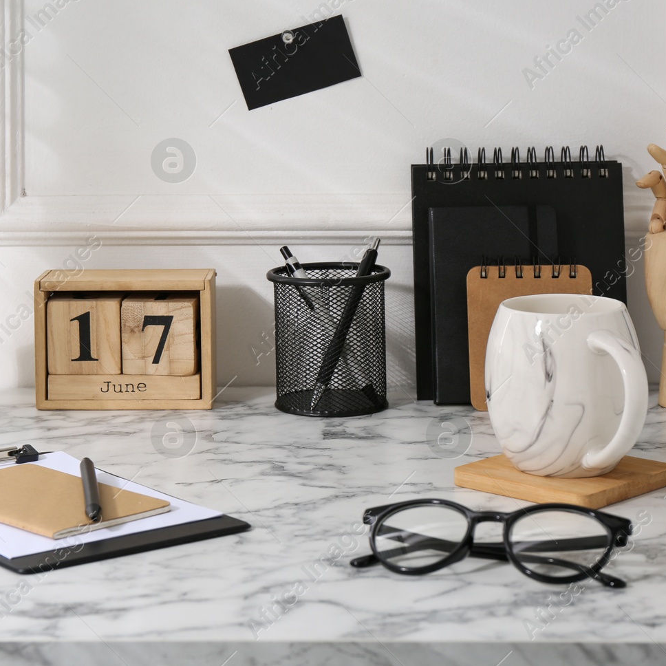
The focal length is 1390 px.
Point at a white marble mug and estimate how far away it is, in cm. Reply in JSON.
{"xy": [565, 384], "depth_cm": 82.5}
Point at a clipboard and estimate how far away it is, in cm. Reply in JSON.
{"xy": [60, 550], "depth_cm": 76.2}
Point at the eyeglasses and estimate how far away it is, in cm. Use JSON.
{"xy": [520, 542], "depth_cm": 75.2}
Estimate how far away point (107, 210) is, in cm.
119.4
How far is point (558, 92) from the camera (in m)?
1.179
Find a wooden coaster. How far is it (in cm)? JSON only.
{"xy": [567, 488], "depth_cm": 83.0}
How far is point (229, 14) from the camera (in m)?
1.177
